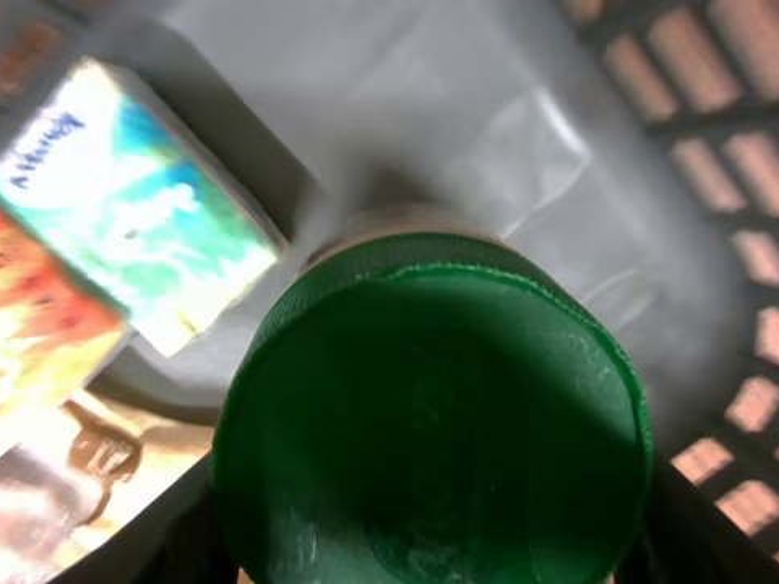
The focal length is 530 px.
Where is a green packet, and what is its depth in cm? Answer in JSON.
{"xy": [109, 180], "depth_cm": 14.5}
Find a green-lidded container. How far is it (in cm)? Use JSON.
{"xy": [434, 448], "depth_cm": 7.6}
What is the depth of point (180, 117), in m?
0.167
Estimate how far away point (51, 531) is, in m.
0.178
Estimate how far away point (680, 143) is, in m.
0.152
